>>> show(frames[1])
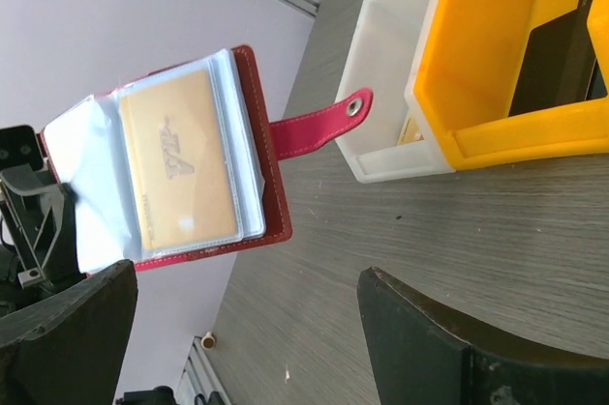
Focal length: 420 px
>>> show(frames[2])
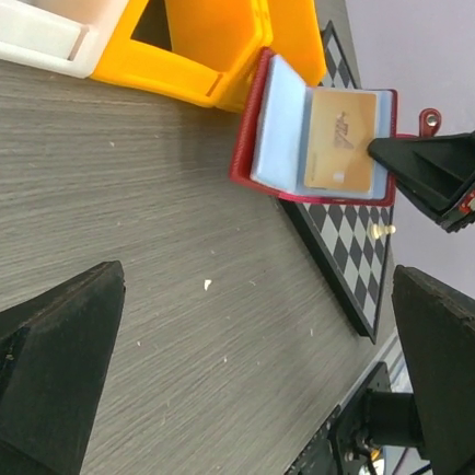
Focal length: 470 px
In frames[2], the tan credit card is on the right.
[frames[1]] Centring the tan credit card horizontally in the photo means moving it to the right.
